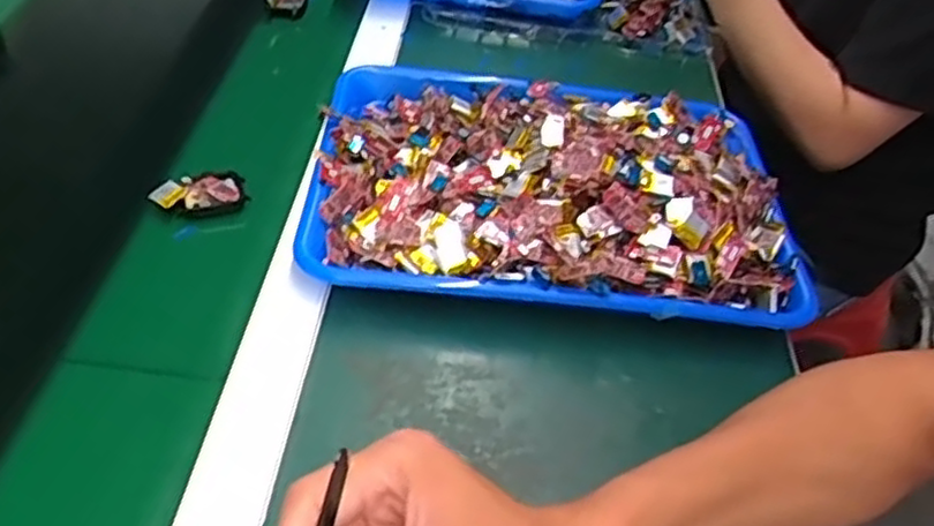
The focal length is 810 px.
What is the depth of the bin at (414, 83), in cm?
57.2
